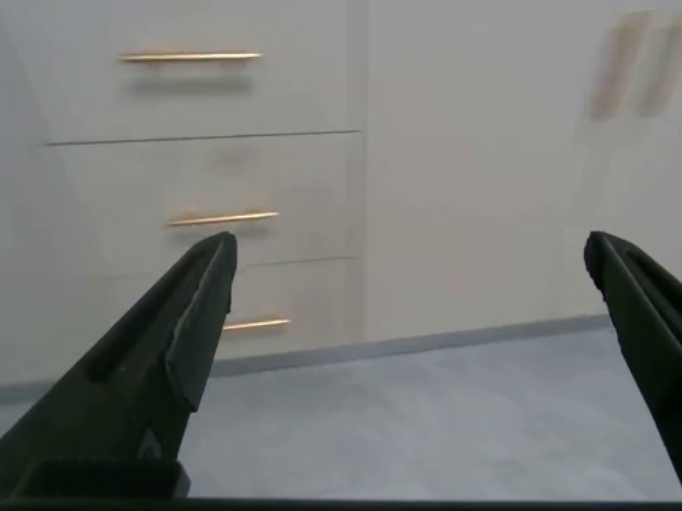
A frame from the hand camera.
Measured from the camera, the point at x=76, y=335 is 0.835 m away.
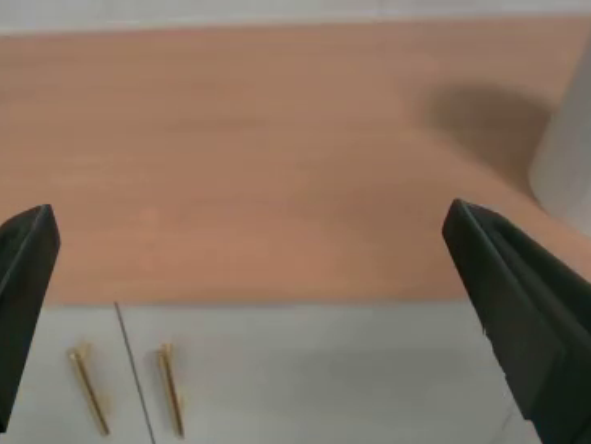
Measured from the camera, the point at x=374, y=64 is 0.777 m away.
